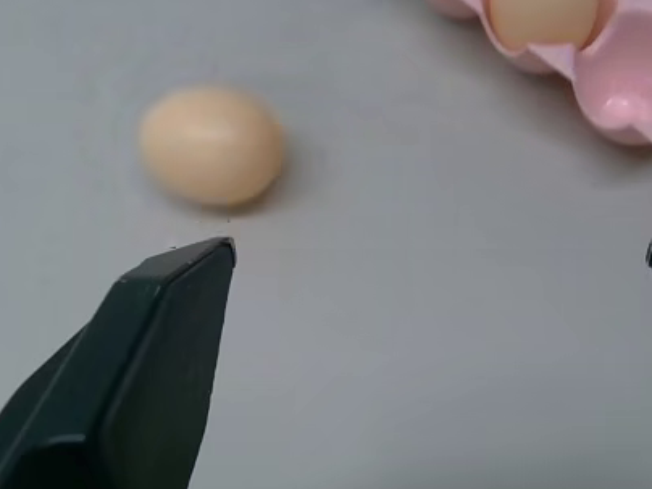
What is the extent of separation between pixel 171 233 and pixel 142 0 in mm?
127

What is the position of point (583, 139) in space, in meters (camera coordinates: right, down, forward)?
(0.093, -0.038, 0.221)

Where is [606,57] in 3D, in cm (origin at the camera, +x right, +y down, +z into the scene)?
(10.0, -6.7, 21.6)

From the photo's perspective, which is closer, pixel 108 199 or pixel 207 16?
pixel 108 199

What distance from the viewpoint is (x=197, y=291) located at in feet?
0.28

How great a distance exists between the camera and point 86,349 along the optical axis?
0.224 feet

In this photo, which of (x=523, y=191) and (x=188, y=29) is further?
(x=188, y=29)

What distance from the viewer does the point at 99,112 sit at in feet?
0.82

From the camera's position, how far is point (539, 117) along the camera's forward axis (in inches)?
9.01

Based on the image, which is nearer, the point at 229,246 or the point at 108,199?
the point at 229,246

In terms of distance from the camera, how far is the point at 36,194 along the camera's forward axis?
0.755 feet

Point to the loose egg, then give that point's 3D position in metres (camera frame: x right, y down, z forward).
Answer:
[212, 144], at (-0.034, -0.030, 0.196)

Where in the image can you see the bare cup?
(639,94)

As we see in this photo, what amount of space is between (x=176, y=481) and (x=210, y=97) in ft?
0.47

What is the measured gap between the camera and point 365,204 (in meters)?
0.21

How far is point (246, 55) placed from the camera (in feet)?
0.85

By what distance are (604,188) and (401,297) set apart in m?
0.08

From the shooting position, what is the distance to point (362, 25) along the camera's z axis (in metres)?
0.26

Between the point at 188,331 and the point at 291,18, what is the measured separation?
0.22 m
